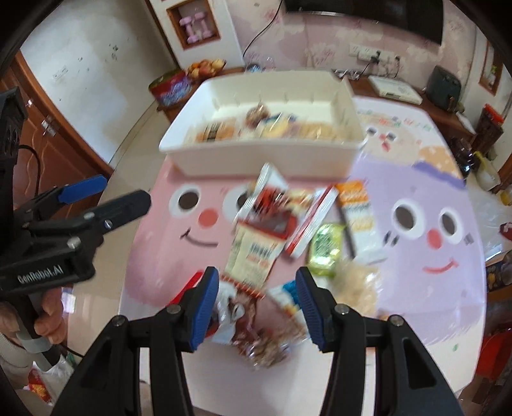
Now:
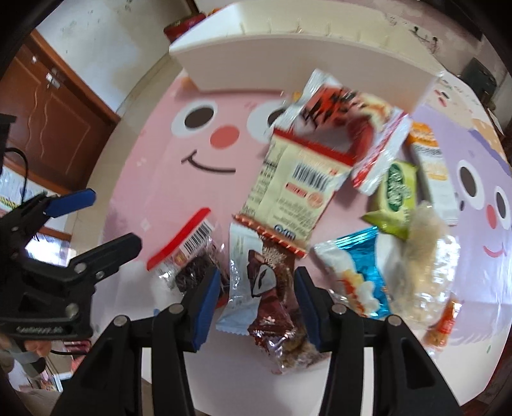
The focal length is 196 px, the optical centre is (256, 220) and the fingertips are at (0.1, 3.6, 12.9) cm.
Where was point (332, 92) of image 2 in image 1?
[269, 193]
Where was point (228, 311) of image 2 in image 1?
[217, 331]
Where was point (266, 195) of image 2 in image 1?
[236, 263]
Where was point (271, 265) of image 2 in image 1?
[241, 304]
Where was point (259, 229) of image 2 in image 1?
[234, 283]
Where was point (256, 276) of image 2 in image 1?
[232, 311]
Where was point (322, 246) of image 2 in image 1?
[273, 290]
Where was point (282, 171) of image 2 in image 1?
[244, 247]
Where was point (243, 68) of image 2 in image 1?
[215, 163]
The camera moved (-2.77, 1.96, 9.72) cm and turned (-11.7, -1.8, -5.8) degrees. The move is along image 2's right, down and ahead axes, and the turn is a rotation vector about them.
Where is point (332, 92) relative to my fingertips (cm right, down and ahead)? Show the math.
Same point in image 1: (269, 193)
Lens distortion: too large to triangulate
Estimated depth ≈ 11.2 cm
Right of the camera ≈ 5.5 cm
Down from the camera ≈ -9.3 cm
Offset = (right, down, depth) − fingertips = (5.5, -9.3, 11.2) − (0.1, 3.6, 12.9) = (5.4, -12.9, -1.7) cm
If I closed now, would that point be between the fingertips? no
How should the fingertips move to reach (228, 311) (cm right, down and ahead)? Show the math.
Same point in image 1: (217, 331)
Lens distortion: too large to triangulate
Estimated depth ≈ 11.5 cm
Right of the camera ≈ -1.9 cm
Down from the camera ≈ 5.8 cm
Offset = (right, down, depth) − fingertips = (-1.9, 5.8, 11.5) − (0.1, 3.6, 12.9) = (-2.0, 2.2, -1.4) cm
If I closed now, would that point be between the fingertips? maybe
